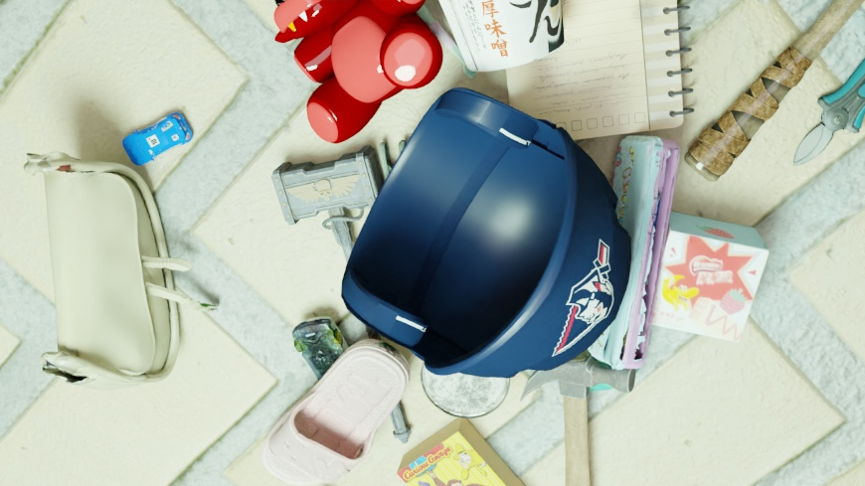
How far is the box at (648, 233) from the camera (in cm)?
84.6
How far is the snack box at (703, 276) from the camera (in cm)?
86.4
